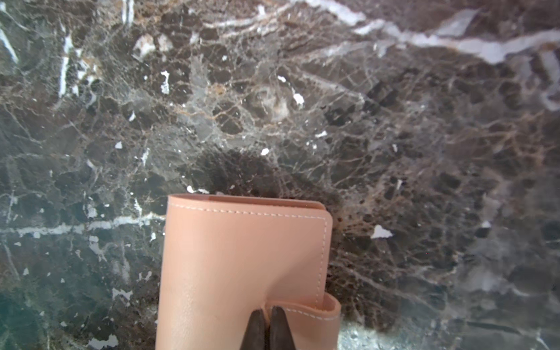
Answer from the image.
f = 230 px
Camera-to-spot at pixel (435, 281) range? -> 99 millimeters
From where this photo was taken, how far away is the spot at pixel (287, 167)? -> 115 millimeters
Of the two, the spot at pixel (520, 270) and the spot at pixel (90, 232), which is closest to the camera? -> the spot at pixel (520, 270)
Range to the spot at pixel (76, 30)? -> 149 millimeters
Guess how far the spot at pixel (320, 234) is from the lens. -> 96 millimeters
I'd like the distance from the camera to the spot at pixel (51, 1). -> 154 millimeters
